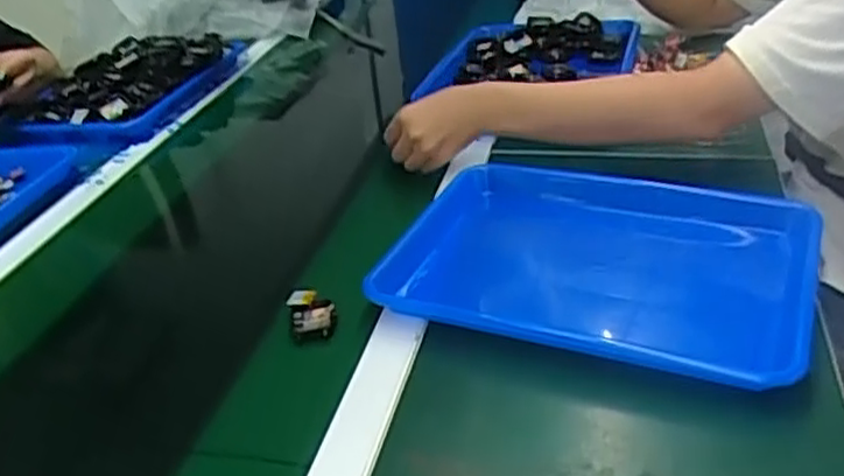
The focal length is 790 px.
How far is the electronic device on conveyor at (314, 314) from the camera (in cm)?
66.6
